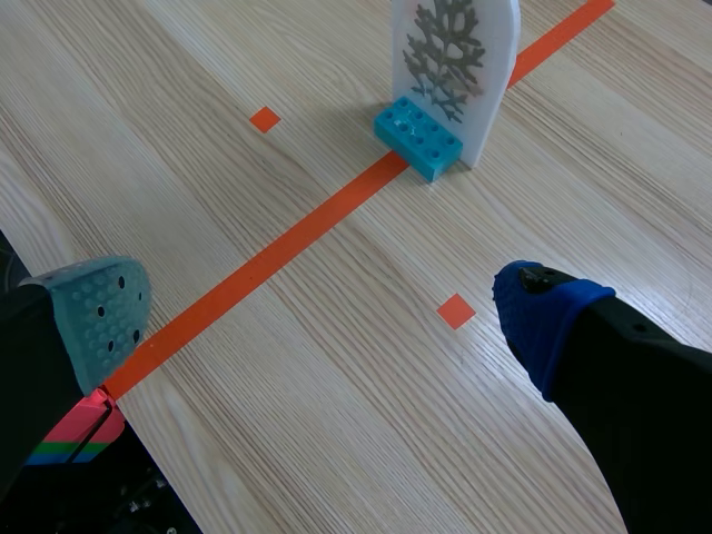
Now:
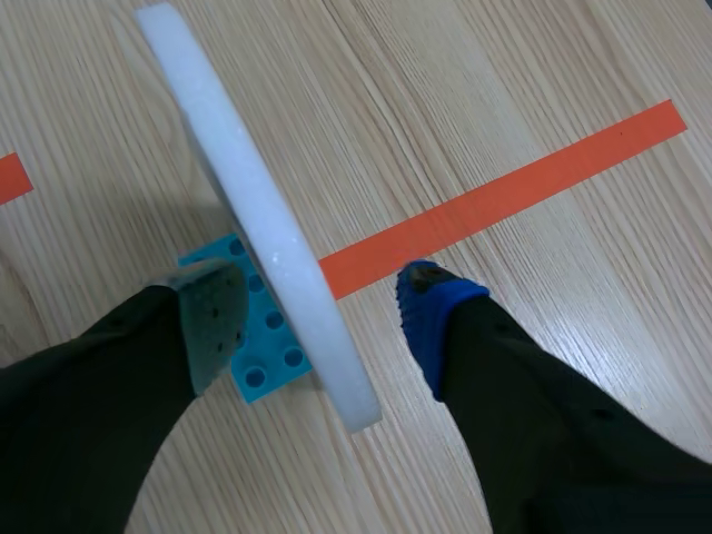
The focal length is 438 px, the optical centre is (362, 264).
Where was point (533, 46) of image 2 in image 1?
out of view
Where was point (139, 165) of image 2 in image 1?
[329, 94]
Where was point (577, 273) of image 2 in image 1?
[583, 86]
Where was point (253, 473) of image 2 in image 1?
[447, 217]
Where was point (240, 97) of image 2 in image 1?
[368, 51]
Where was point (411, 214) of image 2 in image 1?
hidden
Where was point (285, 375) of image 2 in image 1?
[451, 151]
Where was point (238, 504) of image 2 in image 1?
[446, 233]
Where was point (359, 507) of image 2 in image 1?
[511, 221]
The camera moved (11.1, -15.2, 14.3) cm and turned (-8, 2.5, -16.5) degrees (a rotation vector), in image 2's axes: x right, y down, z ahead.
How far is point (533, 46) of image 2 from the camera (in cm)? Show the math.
In image 1: out of view, so can't triangulate
Depth by eye ≈ 24.3 cm
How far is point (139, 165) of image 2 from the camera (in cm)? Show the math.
In image 1: (329, 94)
Lens distortion: small
With the camera's turn undone = (329, 94) rotated by (8, -2.5, 16.5) degrees = (369, 14)
Parallax in x = 369 − 139 = 230 px
Pixels from centre = 369 − 362 = 7 px
Depth = (focal length × move right − pixels from centre × move ahead) ÷ parallax = (438 × 11.1 − 7 × 14.3) ÷ 230 = (4861.8 − 100.1) ÷ 230 = 4761.7 ÷ 230 = 20.7 cm
